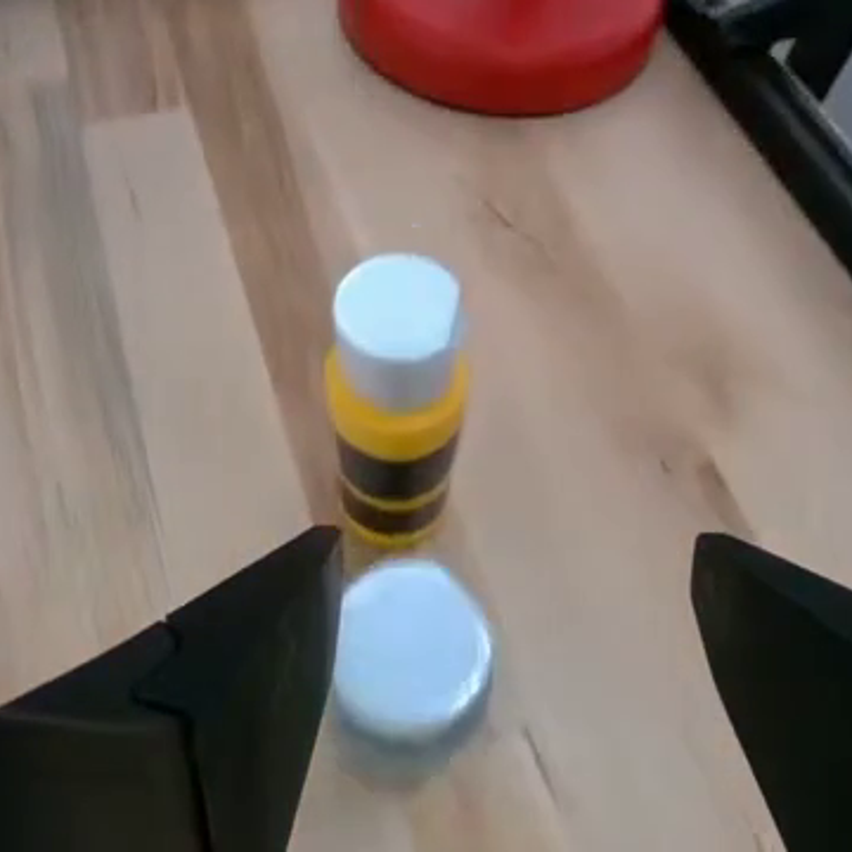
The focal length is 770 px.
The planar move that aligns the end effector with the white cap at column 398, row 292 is 2.1 centimeters left and 2.7 centimeters up.
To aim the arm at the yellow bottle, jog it 2.2 centimeters left and 1.4 centimeters up.
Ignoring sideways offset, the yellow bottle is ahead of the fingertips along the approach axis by 5.2 centimeters.
